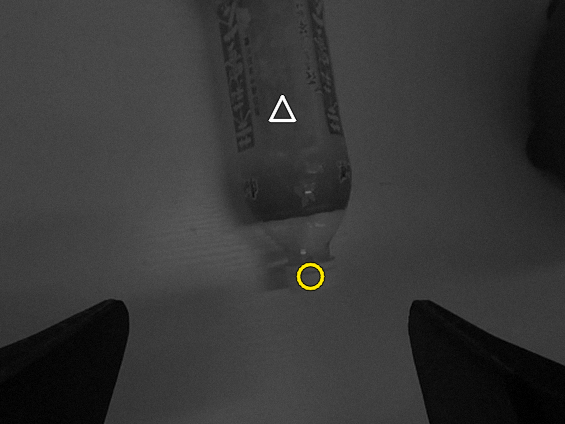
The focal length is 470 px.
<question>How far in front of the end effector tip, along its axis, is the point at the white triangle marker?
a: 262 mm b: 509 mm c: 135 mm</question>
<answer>c: 135 mm</answer>
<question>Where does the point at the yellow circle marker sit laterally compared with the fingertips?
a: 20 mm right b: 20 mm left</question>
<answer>a: 20 mm right</answer>
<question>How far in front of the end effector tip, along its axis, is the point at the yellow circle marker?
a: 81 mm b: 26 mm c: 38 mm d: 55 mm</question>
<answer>a: 81 mm</answer>
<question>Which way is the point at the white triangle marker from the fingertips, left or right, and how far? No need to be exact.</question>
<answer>5 mm right</answer>
